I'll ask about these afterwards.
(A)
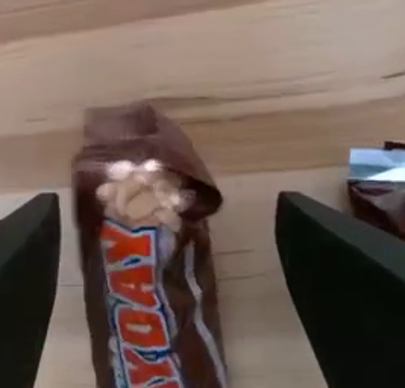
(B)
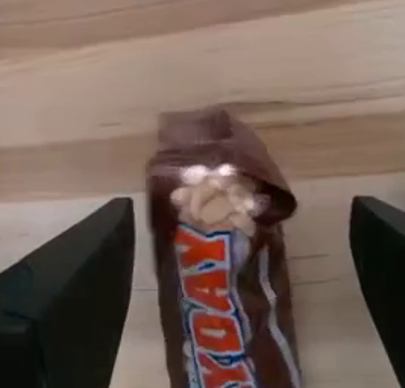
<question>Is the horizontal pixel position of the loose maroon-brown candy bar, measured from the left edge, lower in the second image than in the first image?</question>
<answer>no</answer>
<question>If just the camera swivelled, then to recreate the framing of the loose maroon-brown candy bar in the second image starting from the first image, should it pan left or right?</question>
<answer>left</answer>
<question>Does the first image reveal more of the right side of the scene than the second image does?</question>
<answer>yes</answer>
